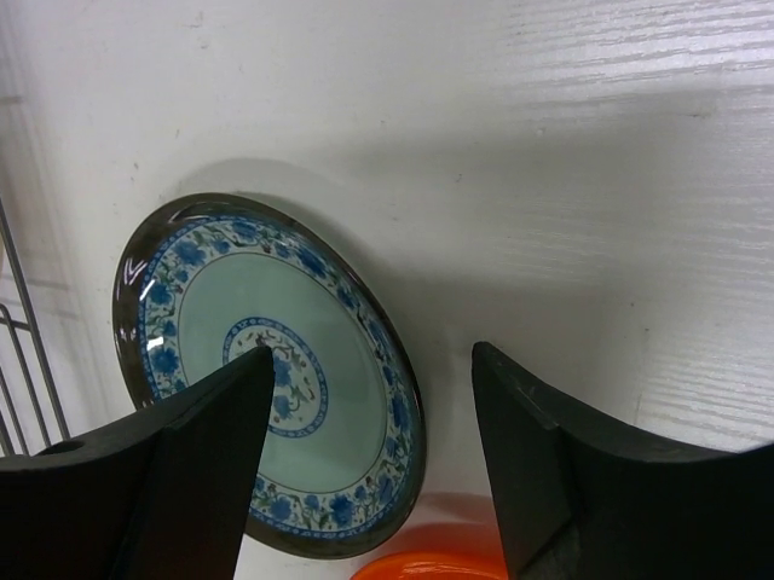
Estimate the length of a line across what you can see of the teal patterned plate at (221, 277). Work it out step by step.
True size ≈ 14.8 cm
Edge pixels: (144, 222), (403, 520)
Size in the image = √((403 - 144)² + (520 - 222)²) = 395 px
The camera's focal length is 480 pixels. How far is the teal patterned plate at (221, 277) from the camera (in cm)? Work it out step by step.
Depth = focal length × true size / size in the image = 480 × 14.8 / 395 = 18.0 cm
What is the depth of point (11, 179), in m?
0.244
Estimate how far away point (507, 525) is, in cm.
10.8
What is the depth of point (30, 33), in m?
0.203
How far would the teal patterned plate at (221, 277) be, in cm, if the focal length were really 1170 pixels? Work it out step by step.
Depth = focal length × true size / size in the image = 1170 × 14.8 / 395 = 43.8 cm
